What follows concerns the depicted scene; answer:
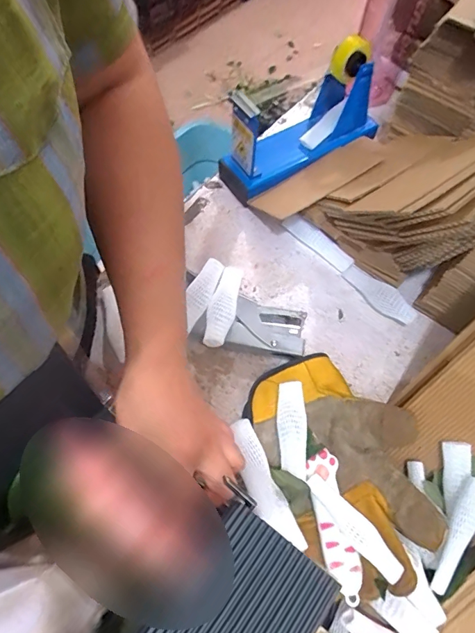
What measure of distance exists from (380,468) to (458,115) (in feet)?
1.263

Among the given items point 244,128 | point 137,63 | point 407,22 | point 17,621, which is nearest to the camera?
point 17,621

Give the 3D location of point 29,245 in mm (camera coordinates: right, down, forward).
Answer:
(-88, -30, 183)

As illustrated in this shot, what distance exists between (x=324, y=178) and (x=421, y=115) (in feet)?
0.439

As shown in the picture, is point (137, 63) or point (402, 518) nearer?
point (137, 63)

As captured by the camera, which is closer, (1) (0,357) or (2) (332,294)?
(1) (0,357)

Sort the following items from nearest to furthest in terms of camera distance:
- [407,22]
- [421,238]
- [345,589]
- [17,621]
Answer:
[17,621]
[345,589]
[421,238]
[407,22]

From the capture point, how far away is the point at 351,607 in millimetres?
326

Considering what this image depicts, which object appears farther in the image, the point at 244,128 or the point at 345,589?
the point at 244,128

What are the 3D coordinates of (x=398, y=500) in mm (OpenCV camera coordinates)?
(134, 154, 361)

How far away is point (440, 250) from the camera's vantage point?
1.340 ft

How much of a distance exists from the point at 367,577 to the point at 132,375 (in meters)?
0.238

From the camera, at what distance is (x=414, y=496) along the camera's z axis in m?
0.356

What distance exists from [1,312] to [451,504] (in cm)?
36.8

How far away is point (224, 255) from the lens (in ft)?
1.647

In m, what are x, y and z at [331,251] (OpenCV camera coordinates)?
(0.109, -0.075, 0.502)

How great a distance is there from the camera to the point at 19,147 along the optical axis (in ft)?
0.558

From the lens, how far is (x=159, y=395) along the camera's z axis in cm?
31.5

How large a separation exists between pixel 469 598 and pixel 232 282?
32.9cm

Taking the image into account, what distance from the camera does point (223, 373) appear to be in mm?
437

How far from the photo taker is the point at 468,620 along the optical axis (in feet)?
1.059

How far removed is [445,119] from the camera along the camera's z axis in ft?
1.584

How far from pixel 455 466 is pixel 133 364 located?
0.279 meters
